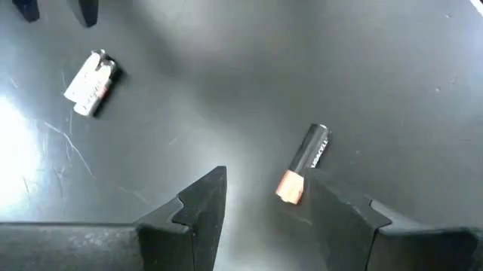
- Is the dark copper-ended battery near (289, 192) on the gripper's right or left side?
[a] left
[b] right
- b
- Measure how far the dark copper-ended battery near (289, 192) sits above or below the gripper's centerline in the wrist view.
[a] down by 24 mm
[b] up by 24 mm
- a
- I need the approach-axis distance from the fingertips to the dark copper-ended battery near (289, 192).
[a] 27 mm
[b] 49 mm
- a
